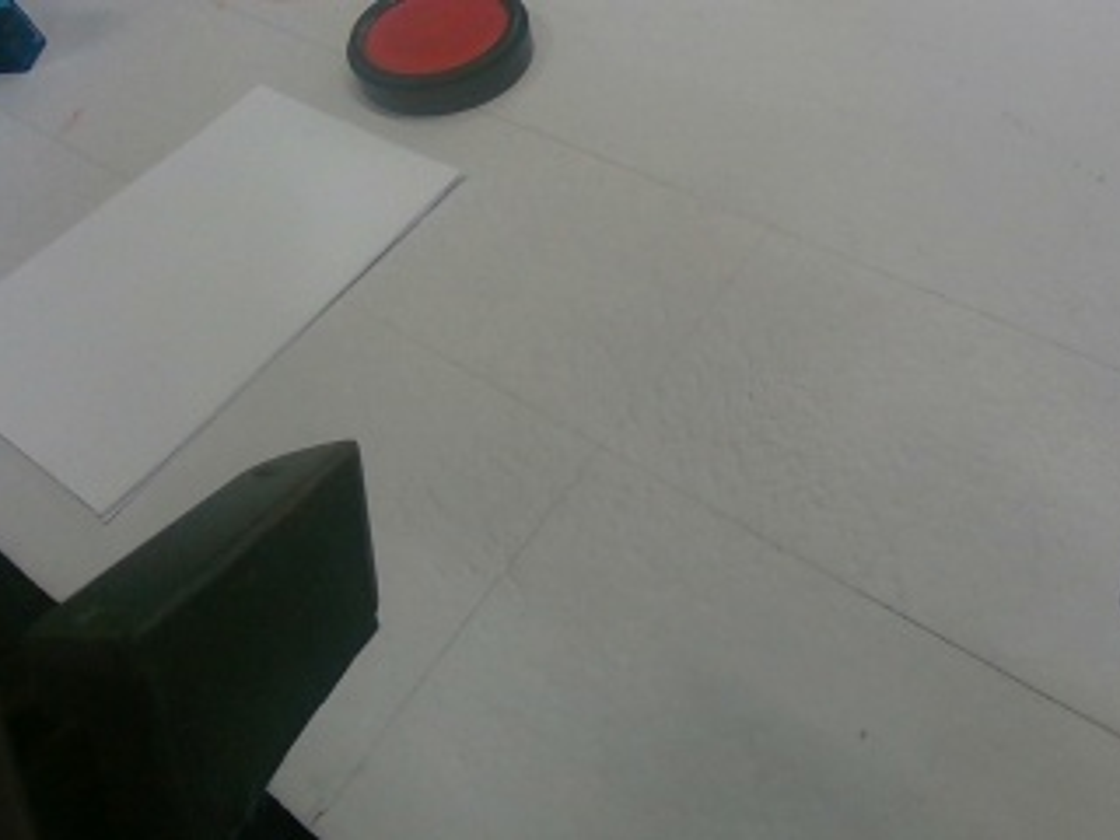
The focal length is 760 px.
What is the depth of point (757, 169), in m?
0.254
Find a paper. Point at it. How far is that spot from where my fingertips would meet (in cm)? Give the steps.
Where the fingertips would meet: at (737, 463), depth: about 11.2 cm
Paper: at (183, 292), depth: about 24.1 cm
Ahead = object depth - fingertip depth = 24.1 - 11.2 = 12.9 cm
Right of the fingertips: about -16.6 cm
Down from the fingertips: about -4.7 cm
Distance = sqrt(ahead^2 + right^2 + down^2) = sqrt(12.9^2 + (-16.6)^2 + (-4.7)^2) = 21.5 cm
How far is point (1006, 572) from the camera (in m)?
0.180
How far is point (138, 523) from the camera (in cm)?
20.1
